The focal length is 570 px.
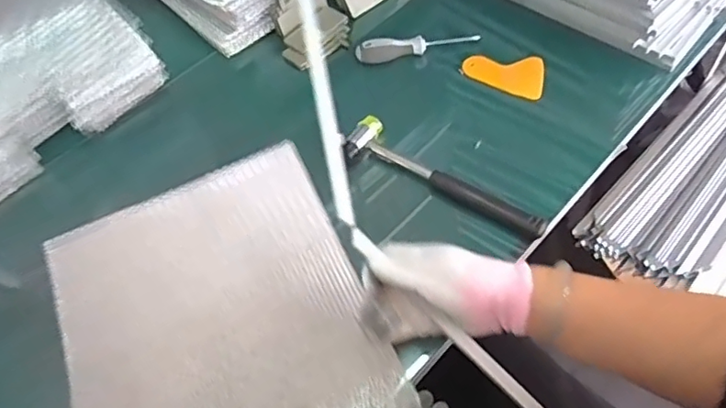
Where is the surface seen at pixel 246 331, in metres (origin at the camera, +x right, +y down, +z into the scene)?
(-0.110, 0.122, 0.566)

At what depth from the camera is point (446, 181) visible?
0.605 m

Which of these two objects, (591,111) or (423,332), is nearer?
(423,332)

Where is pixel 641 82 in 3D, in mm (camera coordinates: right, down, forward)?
(353, -154, 683)

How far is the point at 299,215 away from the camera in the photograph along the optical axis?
62.1 cm

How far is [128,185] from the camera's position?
0.786 meters

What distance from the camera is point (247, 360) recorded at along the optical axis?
54.7 centimetres

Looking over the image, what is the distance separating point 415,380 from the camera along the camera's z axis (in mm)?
507

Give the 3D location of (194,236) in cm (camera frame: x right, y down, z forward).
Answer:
(-17.5, 3.3, 62.3)

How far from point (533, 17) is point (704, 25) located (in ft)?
0.717

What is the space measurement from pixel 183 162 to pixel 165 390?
1.148ft

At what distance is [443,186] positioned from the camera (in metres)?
0.608

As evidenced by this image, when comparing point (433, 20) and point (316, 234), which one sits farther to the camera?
point (433, 20)

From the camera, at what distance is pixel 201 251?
61.3cm

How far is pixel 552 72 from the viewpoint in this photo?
785mm

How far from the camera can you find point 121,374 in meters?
0.541

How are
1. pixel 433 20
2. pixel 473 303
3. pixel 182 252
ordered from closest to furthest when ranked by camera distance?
1. pixel 473 303
2. pixel 182 252
3. pixel 433 20

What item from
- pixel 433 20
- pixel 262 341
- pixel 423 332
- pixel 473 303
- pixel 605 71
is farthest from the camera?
pixel 433 20

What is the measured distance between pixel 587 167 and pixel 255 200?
20.74 inches

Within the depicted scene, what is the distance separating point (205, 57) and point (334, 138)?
344 millimetres

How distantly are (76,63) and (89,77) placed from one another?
0.024m

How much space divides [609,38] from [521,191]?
0.399m

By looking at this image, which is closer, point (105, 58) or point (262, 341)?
point (262, 341)
